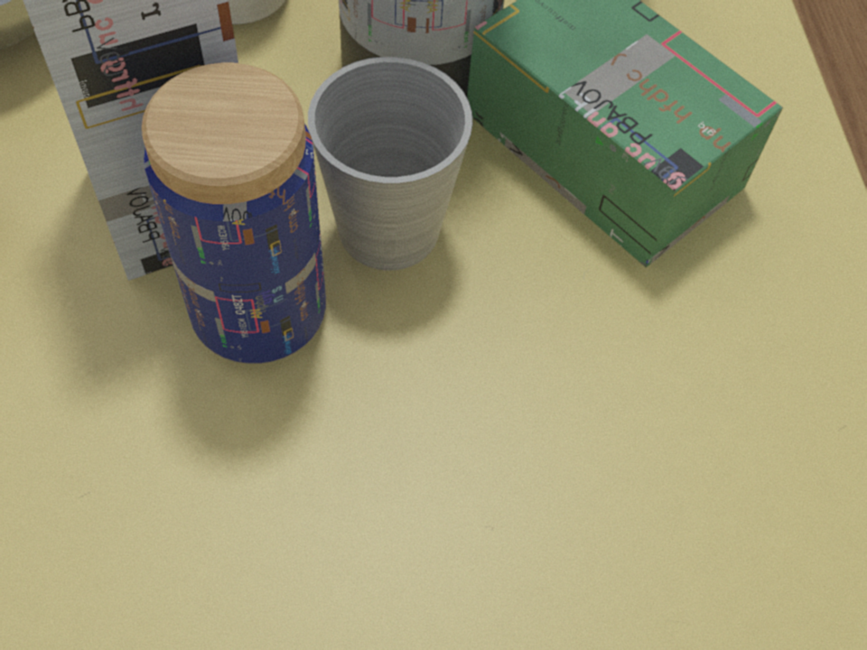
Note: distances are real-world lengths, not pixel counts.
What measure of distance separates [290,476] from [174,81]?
0.18m

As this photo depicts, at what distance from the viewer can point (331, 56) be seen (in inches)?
23.89

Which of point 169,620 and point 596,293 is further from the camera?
point 596,293

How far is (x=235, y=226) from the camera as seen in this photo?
405 mm

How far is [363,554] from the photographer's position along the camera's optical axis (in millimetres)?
461

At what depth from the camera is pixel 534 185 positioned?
0.57m

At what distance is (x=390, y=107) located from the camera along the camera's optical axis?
513 millimetres

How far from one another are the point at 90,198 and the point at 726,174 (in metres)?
0.32

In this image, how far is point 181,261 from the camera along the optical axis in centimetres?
44.1

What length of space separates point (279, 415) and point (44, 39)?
0.630 feet

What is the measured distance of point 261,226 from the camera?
410 mm

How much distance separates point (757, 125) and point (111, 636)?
0.37 m

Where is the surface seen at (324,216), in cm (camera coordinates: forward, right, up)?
(55.1, -5.6, 5.6)

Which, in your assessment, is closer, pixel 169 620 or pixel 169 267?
pixel 169 620

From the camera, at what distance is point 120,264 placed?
20.89 inches

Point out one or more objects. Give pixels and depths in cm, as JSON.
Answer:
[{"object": "jar", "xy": [238, 208], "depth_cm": 40.1}, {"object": "box", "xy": [619, 115], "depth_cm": 50.8}]

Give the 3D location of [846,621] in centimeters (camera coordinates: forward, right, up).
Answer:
(45.5, 17.5, -12.6)

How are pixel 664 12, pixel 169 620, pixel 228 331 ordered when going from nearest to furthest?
pixel 169 620 < pixel 228 331 < pixel 664 12
